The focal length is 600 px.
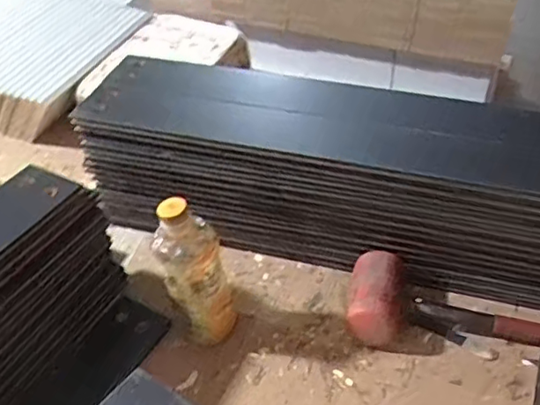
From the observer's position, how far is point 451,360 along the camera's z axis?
0.709 m

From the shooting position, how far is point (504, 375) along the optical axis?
696mm

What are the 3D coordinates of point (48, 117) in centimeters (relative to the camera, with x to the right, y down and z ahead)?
(-37.4, -14.3, 103.6)

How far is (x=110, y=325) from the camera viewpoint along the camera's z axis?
0.792 m

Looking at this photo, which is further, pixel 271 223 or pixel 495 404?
pixel 271 223

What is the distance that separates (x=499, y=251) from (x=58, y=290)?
54.7 centimetres

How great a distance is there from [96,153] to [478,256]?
51.8 centimetres

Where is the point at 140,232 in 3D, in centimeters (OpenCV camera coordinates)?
(-19.3, 4.5, 91.1)

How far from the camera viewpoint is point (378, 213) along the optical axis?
0.742 meters

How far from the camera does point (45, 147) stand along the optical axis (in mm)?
1092

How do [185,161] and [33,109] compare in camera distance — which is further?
[33,109]

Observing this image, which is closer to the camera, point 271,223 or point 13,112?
point 271,223

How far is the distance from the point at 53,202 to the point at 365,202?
0.365m

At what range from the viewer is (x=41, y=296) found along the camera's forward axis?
0.758m

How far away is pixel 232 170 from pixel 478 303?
1.218ft

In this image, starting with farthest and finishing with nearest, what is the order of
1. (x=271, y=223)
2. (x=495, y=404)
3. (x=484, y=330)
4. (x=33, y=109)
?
(x=33, y=109) > (x=271, y=223) > (x=484, y=330) > (x=495, y=404)

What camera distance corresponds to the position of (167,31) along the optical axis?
3.974 feet

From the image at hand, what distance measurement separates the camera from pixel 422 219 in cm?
73.0

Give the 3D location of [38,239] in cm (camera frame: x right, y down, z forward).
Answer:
(-27.3, 4.4, 72.6)

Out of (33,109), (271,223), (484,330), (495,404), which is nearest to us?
(495,404)

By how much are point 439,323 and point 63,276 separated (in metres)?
0.468

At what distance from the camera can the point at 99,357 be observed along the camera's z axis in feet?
2.603

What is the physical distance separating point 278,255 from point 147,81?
0.319 metres
